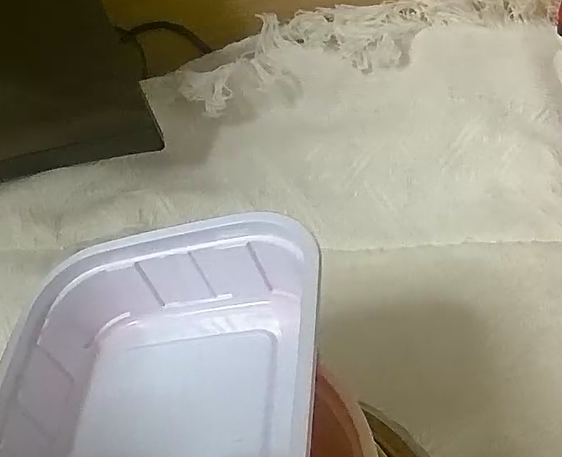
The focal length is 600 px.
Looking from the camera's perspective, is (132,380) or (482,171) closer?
(132,380)

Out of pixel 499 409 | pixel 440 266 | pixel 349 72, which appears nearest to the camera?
pixel 499 409

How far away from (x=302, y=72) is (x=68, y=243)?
214mm

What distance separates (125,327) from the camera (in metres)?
0.214

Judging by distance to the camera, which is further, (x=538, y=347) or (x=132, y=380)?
(x=538, y=347)

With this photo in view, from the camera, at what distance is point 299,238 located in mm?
182

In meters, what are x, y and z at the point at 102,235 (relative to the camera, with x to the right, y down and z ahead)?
(-0.127, 0.003, 0.427)

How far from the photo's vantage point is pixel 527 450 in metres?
0.285

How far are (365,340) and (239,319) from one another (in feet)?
0.583

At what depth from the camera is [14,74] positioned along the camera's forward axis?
1.296ft

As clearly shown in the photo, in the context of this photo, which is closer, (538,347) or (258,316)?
(258,316)

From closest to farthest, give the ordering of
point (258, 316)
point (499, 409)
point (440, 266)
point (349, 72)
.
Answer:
point (258, 316), point (499, 409), point (440, 266), point (349, 72)

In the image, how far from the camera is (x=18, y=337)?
0.620 ft

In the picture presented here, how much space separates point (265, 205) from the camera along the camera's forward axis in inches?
16.78

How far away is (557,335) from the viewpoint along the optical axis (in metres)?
0.326

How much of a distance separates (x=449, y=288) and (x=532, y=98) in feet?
0.527

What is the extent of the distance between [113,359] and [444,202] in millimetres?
274

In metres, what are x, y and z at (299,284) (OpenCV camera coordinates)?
(0.006, 0.017, 0.188)

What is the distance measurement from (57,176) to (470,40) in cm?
32.4

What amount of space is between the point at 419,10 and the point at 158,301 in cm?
31.0

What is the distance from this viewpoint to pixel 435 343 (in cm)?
34.7

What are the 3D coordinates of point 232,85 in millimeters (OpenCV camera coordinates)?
(-34, -107, 447)

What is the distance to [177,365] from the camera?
7.74 inches
